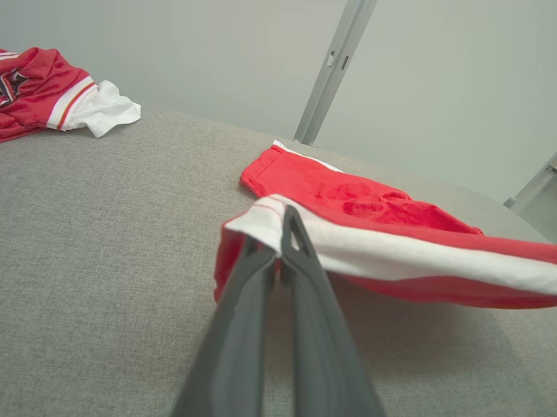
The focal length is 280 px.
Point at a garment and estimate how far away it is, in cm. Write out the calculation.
Position in the image: (25, 93)
Opposite edges: (16, 54), (21, 135)
Size in pixels = √((21 - 16)² + (135 - 54)²) = 81 px
Physical size ≈ 7.7 cm
Depth = focal length × physical size / size in pixels = 280 × 7.7 / 81 = 26.6 cm
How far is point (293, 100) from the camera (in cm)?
75.4
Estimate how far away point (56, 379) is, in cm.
14.3
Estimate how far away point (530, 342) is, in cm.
27.3
